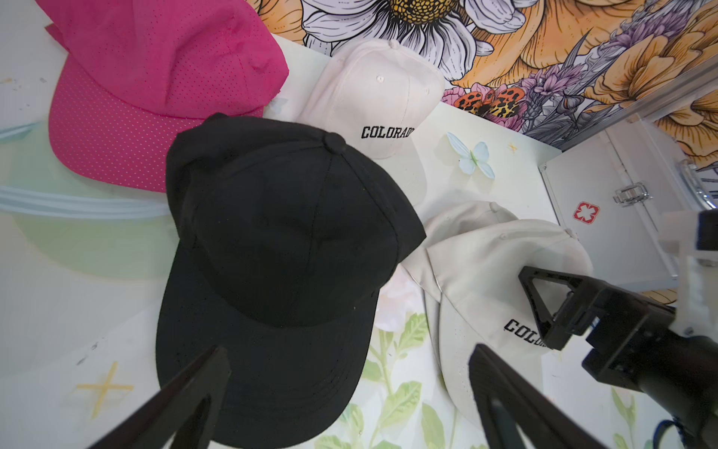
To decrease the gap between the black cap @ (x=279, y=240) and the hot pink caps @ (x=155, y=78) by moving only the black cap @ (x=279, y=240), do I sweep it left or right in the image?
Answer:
left
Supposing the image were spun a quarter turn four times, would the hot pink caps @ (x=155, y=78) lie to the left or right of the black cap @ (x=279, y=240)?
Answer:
left
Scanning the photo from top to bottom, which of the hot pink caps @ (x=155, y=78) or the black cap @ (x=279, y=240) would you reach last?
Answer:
the black cap
